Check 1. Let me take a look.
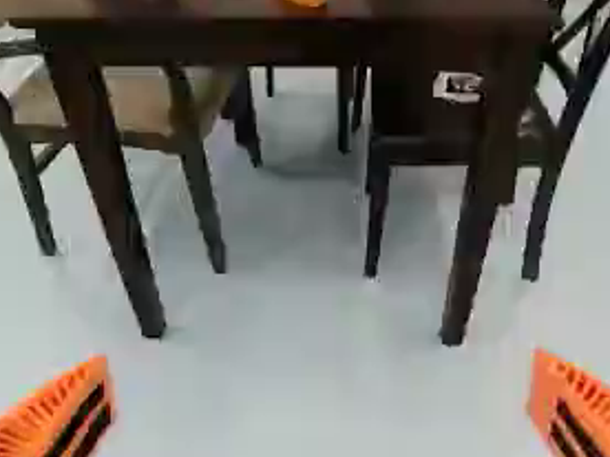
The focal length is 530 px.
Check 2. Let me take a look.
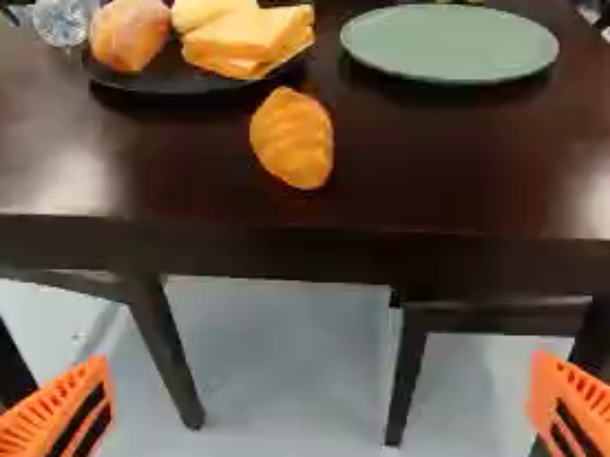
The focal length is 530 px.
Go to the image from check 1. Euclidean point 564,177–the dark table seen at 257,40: 4.2 ft
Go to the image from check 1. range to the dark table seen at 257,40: 2.5 ft
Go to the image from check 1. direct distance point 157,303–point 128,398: 0.7 ft
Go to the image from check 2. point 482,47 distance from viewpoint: 2.1 ft
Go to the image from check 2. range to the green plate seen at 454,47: 2.1 ft
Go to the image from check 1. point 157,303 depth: 3.9 ft
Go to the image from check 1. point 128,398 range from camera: 3.6 ft
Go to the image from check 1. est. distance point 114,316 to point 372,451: 2.2 ft
